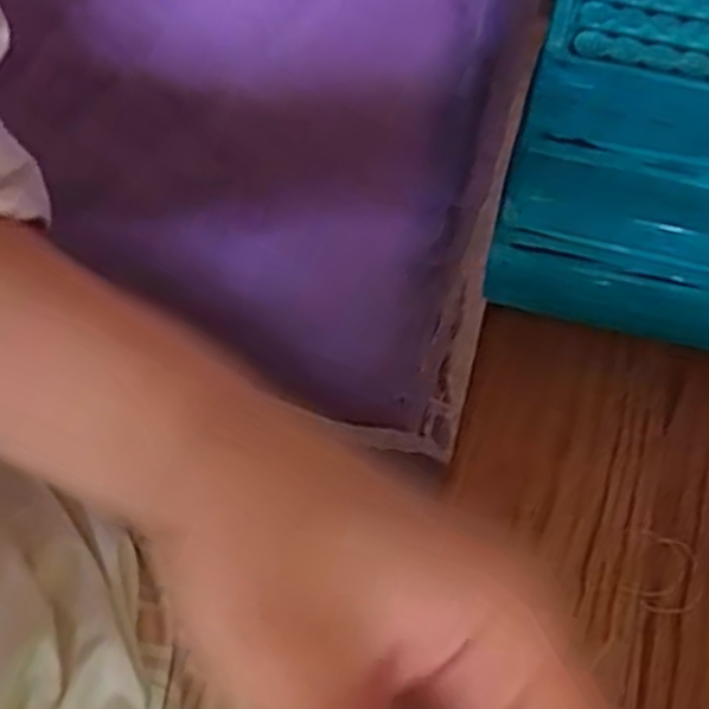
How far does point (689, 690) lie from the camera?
1.121 feet

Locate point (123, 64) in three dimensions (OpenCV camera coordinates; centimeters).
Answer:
(-9.3, -11.6, 38.9)

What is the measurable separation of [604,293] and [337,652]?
0.940 ft

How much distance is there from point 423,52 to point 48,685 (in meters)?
0.26

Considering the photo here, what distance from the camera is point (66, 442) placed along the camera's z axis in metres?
0.23

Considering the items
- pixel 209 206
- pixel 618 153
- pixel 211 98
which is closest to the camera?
pixel 618 153

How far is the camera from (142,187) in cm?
43.0

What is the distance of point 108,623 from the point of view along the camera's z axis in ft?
1.04

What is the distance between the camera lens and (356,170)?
386 millimetres

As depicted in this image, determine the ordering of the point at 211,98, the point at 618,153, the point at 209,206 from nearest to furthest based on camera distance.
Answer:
the point at 618,153 < the point at 211,98 < the point at 209,206

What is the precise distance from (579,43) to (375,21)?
0.08 m

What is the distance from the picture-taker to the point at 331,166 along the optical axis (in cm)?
38.4

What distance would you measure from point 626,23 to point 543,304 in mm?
126

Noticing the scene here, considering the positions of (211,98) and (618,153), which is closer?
(618,153)

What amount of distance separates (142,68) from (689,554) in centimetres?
29.2

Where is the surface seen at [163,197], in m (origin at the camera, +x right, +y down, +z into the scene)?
(-0.087, -0.070, 0.430)

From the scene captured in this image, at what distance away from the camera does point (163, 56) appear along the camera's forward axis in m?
0.38

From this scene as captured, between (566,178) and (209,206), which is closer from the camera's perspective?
(566,178)

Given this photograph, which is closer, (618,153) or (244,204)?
(618,153)

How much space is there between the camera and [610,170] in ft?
1.15

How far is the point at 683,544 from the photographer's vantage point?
371mm

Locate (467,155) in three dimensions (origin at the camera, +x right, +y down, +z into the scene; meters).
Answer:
(0.053, -0.092, 0.456)

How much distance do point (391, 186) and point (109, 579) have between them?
0.19 m
